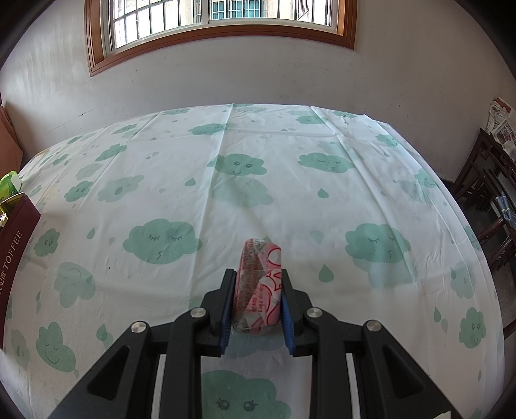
[INFO] the pink snack packet at pixel (257,298) width estimate: 0.02 metres
[INFO] viewer distance to the pink snack packet at pixel (257,298): 0.09 metres
